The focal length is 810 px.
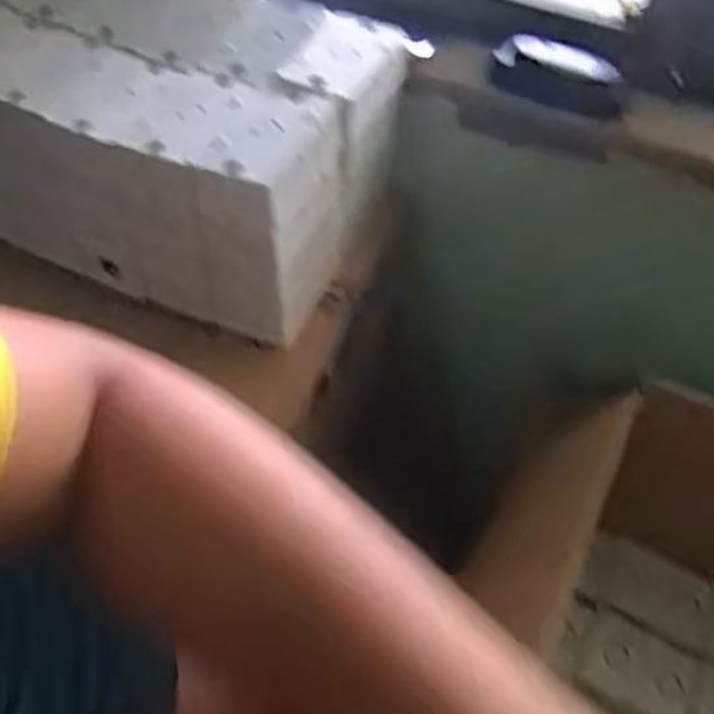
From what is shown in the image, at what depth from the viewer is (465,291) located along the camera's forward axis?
0.72m

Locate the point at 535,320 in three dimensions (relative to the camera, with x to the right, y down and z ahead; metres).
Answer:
(0.154, -0.036, 0.723)

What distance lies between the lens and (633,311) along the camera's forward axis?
693mm

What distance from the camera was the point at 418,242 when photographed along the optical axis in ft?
2.31

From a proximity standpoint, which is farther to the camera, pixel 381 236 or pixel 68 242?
pixel 381 236

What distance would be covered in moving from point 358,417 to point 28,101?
1.346 feet

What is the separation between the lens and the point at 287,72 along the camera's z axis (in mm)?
573

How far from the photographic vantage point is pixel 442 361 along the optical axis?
29.89 inches

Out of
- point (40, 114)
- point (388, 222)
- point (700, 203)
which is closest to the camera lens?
point (40, 114)

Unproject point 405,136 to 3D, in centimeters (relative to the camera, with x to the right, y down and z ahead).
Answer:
(4.1, -18.9, 67.1)

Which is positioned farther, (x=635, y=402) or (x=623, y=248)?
(x=623, y=248)

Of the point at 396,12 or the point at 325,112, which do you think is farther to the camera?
the point at 396,12

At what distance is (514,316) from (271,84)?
29.8 centimetres

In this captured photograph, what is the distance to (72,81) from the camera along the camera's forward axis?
57.2 cm

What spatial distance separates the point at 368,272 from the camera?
720 millimetres

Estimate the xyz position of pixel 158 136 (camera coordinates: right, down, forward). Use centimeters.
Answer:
(-13.7, -15.3, 53.7)

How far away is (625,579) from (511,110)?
40.1 cm

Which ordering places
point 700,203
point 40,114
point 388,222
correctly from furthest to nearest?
point 388,222, point 700,203, point 40,114

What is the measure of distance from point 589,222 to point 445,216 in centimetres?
11.7

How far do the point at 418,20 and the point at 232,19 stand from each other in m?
0.20

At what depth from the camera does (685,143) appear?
0.61 meters

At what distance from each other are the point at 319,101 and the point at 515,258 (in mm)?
232

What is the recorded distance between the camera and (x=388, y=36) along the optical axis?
60.3 cm
